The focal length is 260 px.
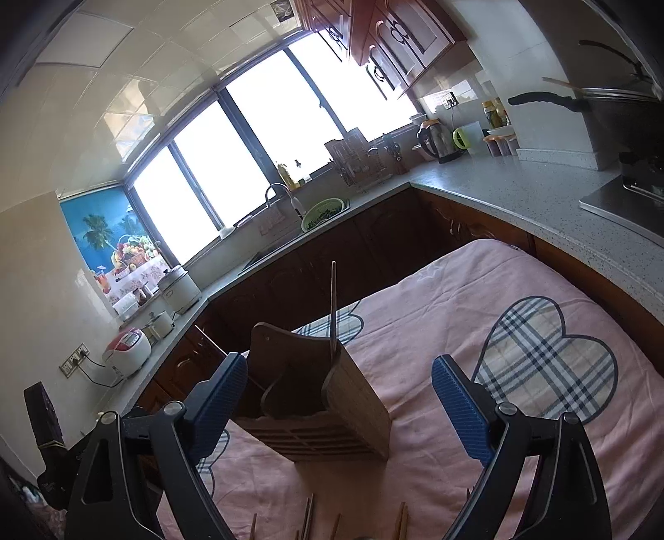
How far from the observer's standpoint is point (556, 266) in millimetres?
325

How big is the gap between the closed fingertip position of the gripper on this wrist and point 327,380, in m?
0.07

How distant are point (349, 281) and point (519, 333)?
1183 millimetres

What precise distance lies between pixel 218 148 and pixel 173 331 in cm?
142.9

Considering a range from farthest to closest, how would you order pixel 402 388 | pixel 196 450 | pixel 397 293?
pixel 397 293, pixel 402 388, pixel 196 450

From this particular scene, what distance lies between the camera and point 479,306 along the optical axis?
12.90 inches

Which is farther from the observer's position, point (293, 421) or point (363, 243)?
point (363, 243)

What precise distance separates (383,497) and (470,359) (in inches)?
7.32

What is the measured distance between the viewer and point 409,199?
3.872 feet

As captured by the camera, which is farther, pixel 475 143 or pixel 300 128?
pixel 300 128

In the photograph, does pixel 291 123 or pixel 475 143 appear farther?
pixel 291 123

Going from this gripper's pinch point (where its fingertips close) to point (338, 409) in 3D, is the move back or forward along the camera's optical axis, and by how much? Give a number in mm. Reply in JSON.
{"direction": "forward", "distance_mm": 55}

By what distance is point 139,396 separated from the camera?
2.629 ft

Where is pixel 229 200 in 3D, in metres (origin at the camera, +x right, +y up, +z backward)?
(-0.872, 0.682, -1.874)

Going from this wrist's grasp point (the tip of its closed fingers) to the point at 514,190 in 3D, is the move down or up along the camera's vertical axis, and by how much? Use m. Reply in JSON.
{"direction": "up", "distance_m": 0.254}

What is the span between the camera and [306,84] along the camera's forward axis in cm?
147.1

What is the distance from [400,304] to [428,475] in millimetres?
306

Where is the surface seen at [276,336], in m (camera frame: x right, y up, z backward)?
(-0.058, -0.049, -0.237)

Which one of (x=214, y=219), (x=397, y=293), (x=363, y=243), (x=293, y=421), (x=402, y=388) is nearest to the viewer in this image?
(x=293, y=421)

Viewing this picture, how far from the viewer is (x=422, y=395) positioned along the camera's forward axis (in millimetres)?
268

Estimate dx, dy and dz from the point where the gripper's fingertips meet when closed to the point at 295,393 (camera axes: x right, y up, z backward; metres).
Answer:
(-0.043, -0.073, -0.110)

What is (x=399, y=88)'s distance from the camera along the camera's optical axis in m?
1.07

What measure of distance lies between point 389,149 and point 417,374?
1463 millimetres

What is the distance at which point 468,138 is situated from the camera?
868 millimetres

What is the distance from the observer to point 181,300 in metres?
1.51

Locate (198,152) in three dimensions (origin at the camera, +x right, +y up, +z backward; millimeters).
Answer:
(-1147, 1094, -1689)

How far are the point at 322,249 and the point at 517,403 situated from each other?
1.23m
